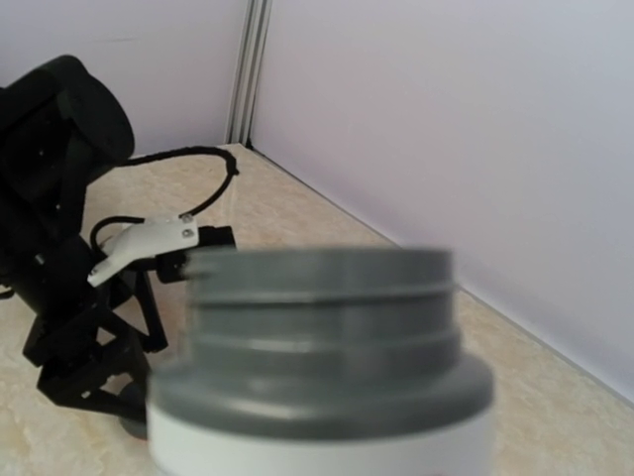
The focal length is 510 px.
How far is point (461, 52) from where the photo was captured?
610 mm

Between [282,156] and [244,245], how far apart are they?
12.71 inches

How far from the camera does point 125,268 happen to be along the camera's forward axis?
33.2 cm

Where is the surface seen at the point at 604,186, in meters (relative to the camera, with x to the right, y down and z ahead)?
(0.327, -0.057, 0.516)

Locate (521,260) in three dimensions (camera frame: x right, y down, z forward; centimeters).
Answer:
(26.4, 2.8, 61.0)

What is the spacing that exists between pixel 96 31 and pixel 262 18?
0.294 metres

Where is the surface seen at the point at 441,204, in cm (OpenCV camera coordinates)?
(17.8, -4.6, 68.3)

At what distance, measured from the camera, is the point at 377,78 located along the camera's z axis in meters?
0.715

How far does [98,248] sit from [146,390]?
3.86 inches

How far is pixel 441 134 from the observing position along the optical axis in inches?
25.97

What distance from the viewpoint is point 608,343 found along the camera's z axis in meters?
0.542

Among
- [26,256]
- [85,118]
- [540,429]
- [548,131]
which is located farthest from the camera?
[548,131]

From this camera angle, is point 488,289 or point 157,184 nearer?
point 488,289

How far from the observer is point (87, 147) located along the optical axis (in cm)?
24.5

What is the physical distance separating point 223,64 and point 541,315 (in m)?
0.670

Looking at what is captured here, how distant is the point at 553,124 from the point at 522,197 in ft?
0.319

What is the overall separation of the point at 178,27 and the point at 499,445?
29.62 inches

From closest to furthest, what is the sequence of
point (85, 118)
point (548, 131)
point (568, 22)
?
point (85, 118) < point (568, 22) < point (548, 131)

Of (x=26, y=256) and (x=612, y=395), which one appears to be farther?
(x=612, y=395)

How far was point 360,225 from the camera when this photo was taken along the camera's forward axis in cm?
73.8

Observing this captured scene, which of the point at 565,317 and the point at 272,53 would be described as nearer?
the point at 565,317

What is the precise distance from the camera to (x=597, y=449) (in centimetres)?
43.4

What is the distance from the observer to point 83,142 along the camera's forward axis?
0.243 m
